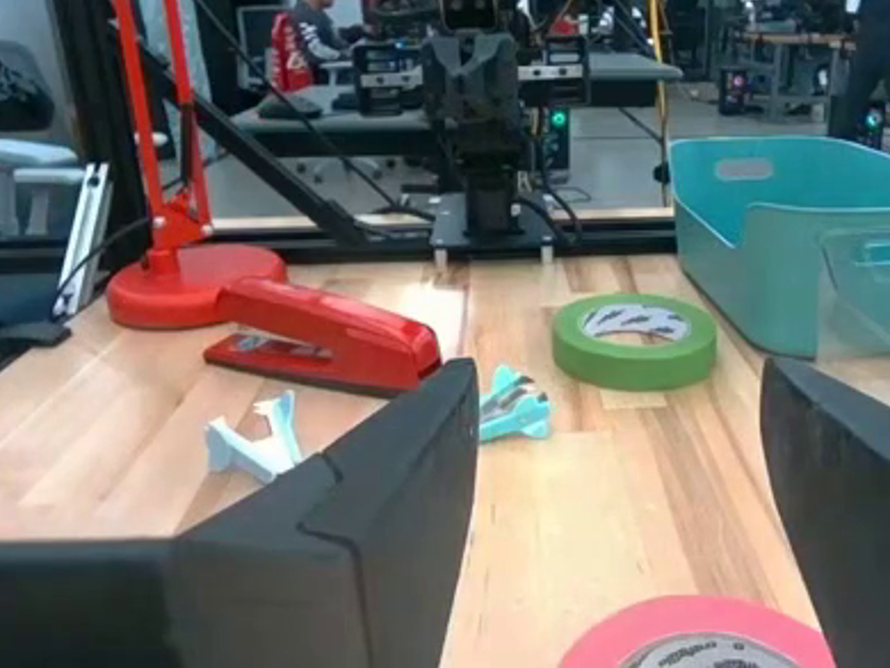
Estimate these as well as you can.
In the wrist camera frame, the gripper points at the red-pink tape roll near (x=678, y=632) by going down.
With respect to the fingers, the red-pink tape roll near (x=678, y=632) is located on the right.
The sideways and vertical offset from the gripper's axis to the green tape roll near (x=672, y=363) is 6.6 cm to the right and 18.3 cm down.
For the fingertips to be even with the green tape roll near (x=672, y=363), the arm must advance 34.5 cm.
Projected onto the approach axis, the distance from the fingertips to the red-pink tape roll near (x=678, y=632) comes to 11.5 cm.
